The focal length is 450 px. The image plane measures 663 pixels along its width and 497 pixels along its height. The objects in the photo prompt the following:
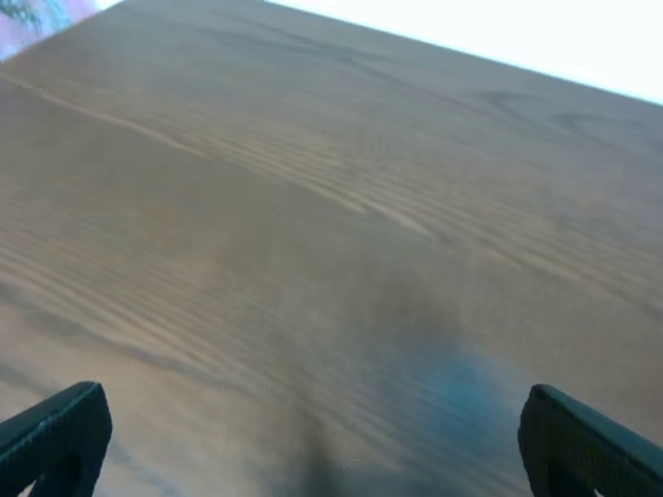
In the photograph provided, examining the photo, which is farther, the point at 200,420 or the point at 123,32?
the point at 123,32

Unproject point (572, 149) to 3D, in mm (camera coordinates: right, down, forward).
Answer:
(251, -103, 478)

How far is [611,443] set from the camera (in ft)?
0.229

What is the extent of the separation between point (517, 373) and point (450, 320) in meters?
0.054

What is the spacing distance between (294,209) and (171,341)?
0.493ft

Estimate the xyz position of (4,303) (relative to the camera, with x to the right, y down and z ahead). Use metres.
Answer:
(-0.225, 0.038, 0.296)

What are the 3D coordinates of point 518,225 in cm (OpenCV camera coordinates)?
(16.2, -2.0, 39.6)

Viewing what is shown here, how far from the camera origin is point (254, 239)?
356mm

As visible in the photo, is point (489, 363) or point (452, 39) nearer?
point (489, 363)

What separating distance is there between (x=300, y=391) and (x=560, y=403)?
0.215 m

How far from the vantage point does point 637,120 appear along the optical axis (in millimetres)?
527

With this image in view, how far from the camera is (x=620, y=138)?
500 mm

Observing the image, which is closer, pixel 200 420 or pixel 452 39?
pixel 200 420

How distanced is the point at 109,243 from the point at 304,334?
0.168m

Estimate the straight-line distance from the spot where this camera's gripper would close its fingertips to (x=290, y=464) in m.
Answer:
0.182

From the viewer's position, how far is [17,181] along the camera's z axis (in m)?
0.370

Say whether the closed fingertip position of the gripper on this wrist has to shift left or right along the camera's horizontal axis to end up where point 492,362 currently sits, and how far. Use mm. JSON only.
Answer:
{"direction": "right", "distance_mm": 113}

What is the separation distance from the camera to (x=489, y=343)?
0.317 metres

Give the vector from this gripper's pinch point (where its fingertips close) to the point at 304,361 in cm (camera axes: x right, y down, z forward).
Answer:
(-1.3, 4.0, 19.9)

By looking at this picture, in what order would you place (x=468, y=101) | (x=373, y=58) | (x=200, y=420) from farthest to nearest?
(x=373, y=58)
(x=468, y=101)
(x=200, y=420)

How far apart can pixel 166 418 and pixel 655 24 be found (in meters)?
0.645

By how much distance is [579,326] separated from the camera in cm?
33.4

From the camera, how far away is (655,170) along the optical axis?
0.468m

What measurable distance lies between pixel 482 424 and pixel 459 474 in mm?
35

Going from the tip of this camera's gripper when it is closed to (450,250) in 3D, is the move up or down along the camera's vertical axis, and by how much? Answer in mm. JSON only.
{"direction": "up", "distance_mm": 32}

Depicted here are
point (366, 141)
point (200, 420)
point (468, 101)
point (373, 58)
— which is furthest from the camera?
point (373, 58)

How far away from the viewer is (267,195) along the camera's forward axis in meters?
0.390
